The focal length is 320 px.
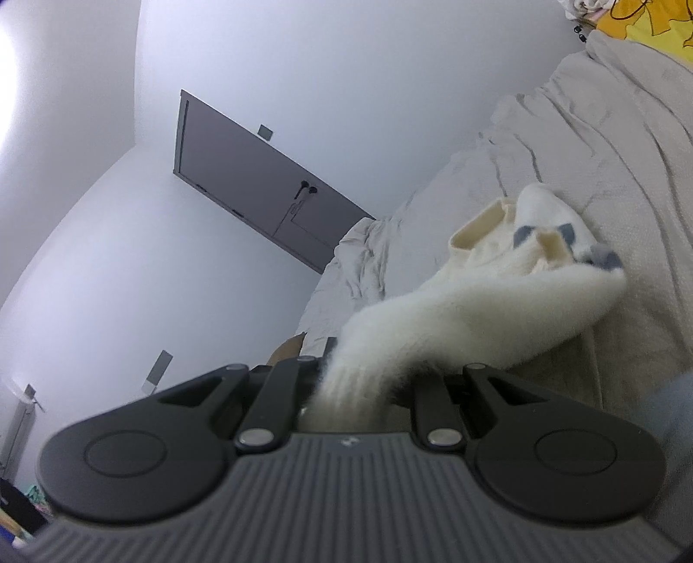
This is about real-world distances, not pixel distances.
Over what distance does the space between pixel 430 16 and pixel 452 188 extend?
0.843 metres

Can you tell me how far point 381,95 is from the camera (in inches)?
54.96

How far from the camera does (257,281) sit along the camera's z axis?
2387 mm

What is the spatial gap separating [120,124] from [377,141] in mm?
1892

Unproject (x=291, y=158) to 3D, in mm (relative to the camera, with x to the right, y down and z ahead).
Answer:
(-373, -682, 1894)

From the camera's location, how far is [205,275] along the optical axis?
7.234 feet

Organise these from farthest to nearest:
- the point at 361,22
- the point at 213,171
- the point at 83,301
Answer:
1. the point at 213,171
2. the point at 83,301
3. the point at 361,22

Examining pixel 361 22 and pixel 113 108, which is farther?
pixel 113 108

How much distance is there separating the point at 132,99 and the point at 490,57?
2284mm

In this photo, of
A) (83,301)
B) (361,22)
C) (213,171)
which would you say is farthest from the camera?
(213,171)

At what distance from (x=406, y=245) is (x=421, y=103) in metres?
0.834

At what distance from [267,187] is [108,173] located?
1394 millimetres

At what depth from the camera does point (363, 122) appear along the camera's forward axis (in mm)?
1549

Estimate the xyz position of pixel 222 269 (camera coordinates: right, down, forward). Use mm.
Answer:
(-965, 0, 2290)

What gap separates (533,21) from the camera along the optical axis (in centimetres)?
85.2

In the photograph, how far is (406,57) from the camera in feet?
3.966

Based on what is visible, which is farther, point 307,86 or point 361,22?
point 307,86

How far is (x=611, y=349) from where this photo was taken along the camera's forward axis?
9.44 inches

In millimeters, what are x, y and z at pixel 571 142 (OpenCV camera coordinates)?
(410, -236, 464)

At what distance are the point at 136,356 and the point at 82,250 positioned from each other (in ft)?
2.876

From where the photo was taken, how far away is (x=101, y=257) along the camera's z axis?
1.809 m

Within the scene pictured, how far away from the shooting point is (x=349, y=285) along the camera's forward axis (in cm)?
116.5

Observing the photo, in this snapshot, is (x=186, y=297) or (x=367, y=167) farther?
(x=186, y=297)
